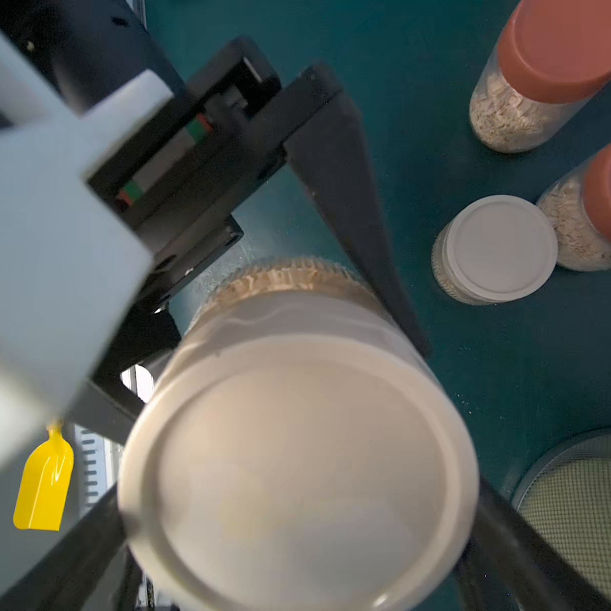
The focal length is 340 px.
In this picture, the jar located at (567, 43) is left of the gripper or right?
Right
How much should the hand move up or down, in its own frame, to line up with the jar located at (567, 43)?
4.8 in up
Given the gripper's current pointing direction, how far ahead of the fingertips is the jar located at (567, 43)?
About 8.8 in
